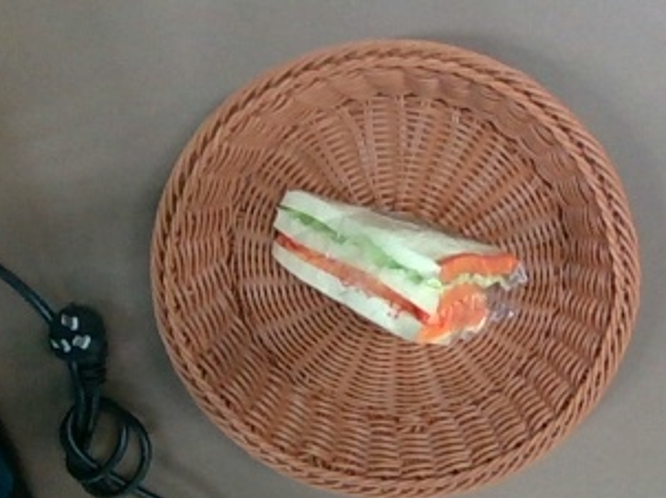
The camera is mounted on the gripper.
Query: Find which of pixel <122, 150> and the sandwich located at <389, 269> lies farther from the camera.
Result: Pixel <122, 150>.
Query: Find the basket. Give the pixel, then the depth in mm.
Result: <230, 347>, 552 mm
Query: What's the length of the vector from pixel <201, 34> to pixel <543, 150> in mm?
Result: Approximately 225 mm.
